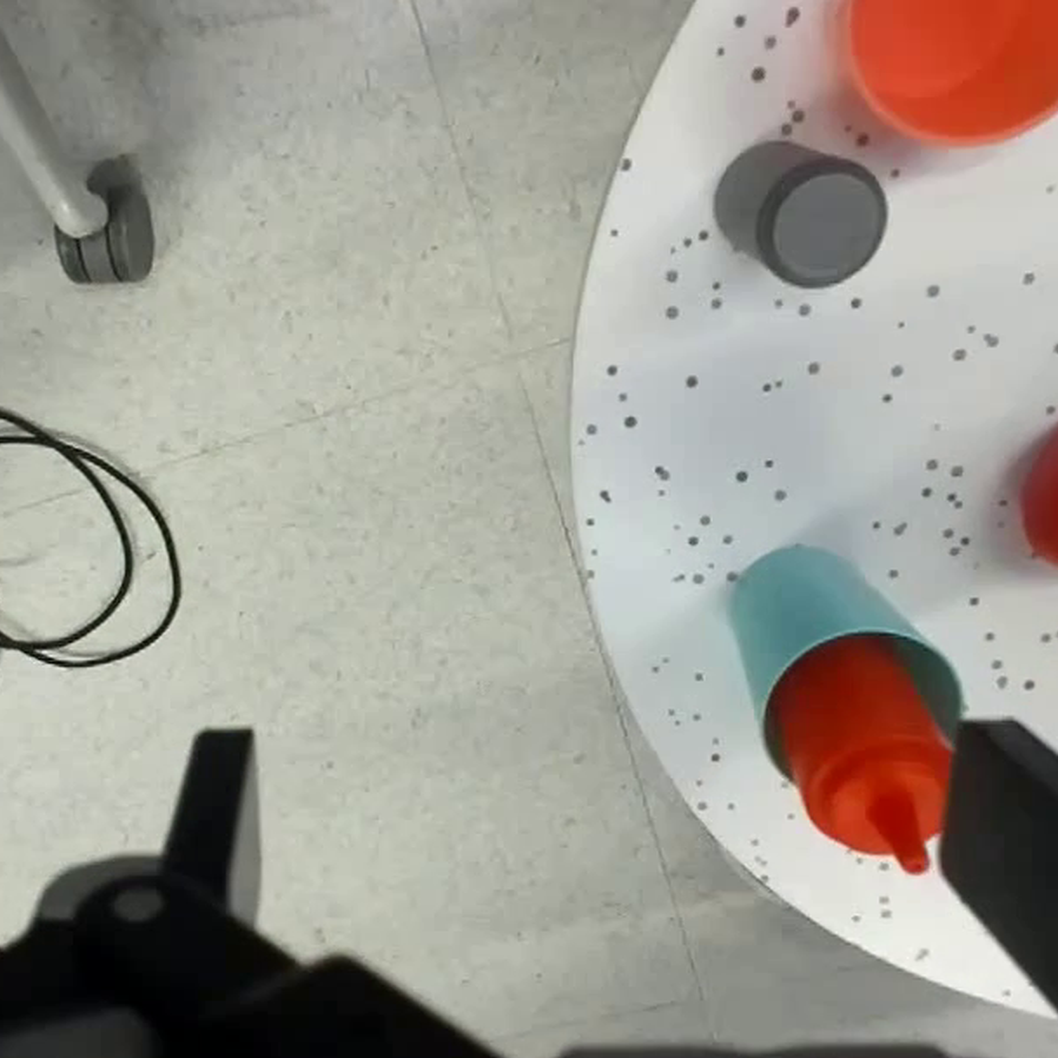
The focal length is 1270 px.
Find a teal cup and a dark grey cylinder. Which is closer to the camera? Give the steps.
Teal cup: pixel (805, 601), depth ≈ 33.0 cm
Dark grey cylinder: pixel (798, 197), depth ≈ 27.3 cm
Comparison: 27.3 < 33.0
Closer: dark grey cylinder
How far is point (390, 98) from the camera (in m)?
0.829
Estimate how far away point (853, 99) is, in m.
0.314
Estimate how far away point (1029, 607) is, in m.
0.363
